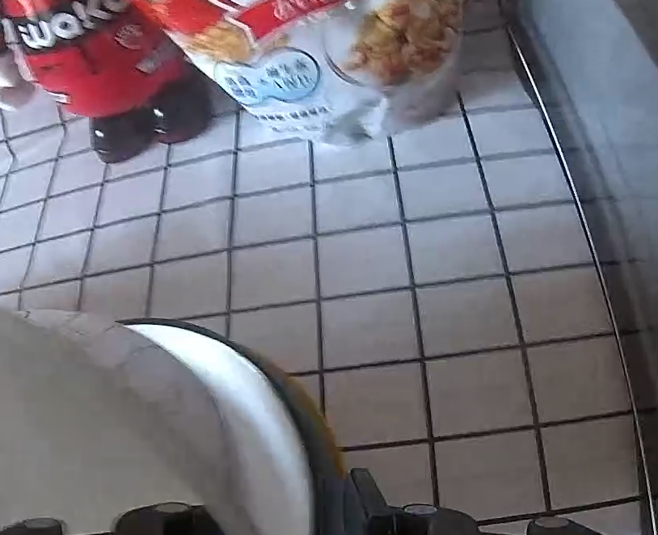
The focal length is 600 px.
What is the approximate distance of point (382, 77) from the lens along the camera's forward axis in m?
0.321

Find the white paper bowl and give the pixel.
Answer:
(1, 409)

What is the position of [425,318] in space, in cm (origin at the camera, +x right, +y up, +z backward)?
(4.7, -2.4, -29.0)

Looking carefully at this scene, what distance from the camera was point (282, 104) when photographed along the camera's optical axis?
1.081 ft

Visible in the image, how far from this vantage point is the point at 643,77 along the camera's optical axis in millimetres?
198

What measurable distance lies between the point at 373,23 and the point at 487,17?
4.89 inches

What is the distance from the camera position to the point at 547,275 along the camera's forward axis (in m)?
0.290

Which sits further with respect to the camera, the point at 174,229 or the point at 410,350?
the point at 174,229

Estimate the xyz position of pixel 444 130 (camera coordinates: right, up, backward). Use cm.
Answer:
(7.0, 8.3, -35.5)

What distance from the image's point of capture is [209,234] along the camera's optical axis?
0.346m

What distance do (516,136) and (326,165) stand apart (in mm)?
115

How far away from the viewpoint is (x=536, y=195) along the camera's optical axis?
0.317m

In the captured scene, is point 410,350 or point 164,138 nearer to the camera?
point 410,350

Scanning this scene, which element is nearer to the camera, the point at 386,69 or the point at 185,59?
the point at 386,69

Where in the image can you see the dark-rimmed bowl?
(276, 409)

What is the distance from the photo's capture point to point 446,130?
1.164 ft

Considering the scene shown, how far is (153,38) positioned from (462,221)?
0.202m

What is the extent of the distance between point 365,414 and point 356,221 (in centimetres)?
11.1

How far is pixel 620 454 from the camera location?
0.771 feet
